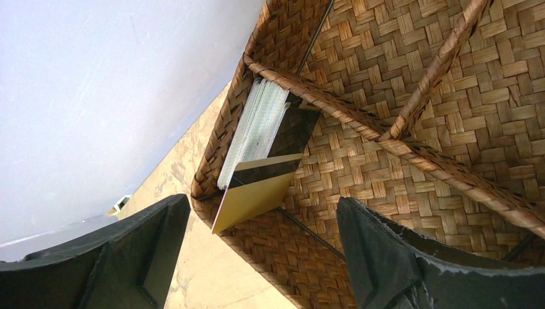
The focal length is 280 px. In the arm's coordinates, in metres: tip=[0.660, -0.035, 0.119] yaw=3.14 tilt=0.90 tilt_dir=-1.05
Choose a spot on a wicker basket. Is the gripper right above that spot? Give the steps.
Wicker basket: at (493, 138)
Spot straight below the gripper: (326, 177)
Offset right in the image ≈ 0.106 m
Offset up in the image ≈ 0.034 m
Image right, in the arm's axes = (cos(yaw), sin(yaw)) = (cos(3.14), sin(3.14)) = (-1.000, 0.002)
Image up, in the arm's axes = (-sin(yaw), cos(yaw)) = (-0.002, -1.000)
Move = offset right * image right + offset up * image up = 0.106 * (-1.000, 0.002) + 0.034 * (-0.002, -1.000) = (-0.106, -0.034) m
Target = tip + move = (0.660, -0.035) + (-0.106, -0.034) = (0.554, -0.069) m
Distance to move = sqrt((-0.106)^2 + (-0.034)^2) = 0.111 m
Lined up (within 0.02 m)? 0.111 >= 0.02, so no
